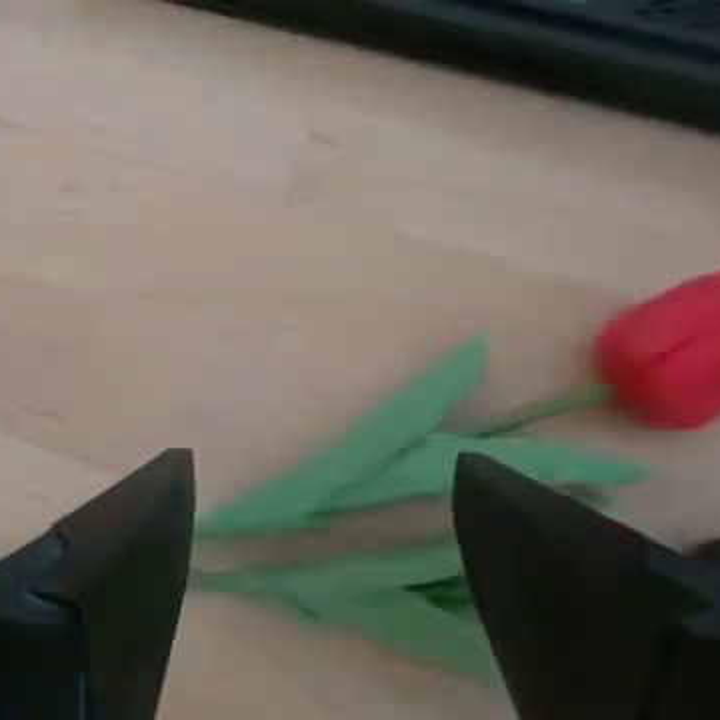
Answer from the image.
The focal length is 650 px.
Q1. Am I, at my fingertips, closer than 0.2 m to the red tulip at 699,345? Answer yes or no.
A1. yes

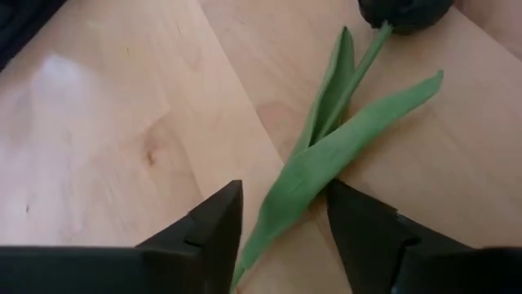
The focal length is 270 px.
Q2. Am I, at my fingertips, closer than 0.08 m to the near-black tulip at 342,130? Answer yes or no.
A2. yes

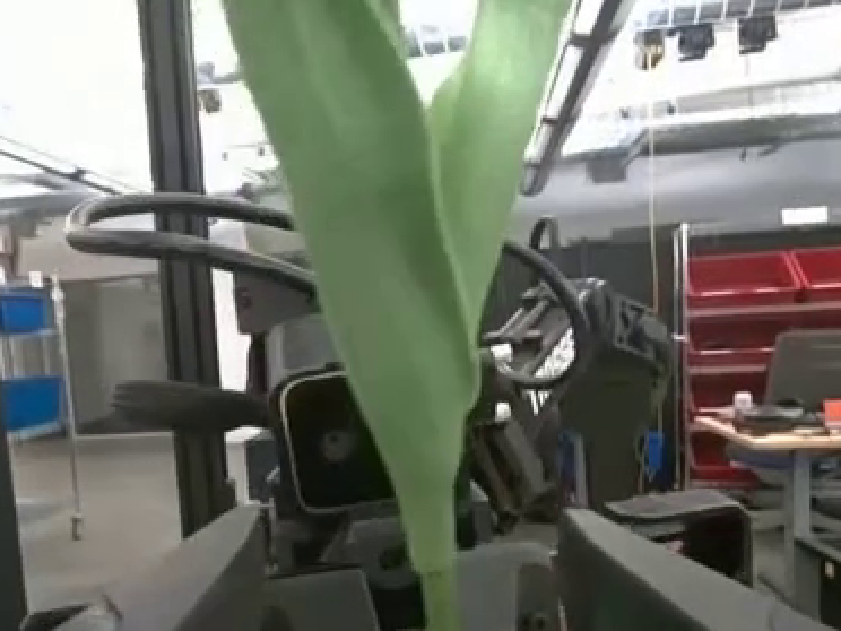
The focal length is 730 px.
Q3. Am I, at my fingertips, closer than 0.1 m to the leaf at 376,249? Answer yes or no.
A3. yes

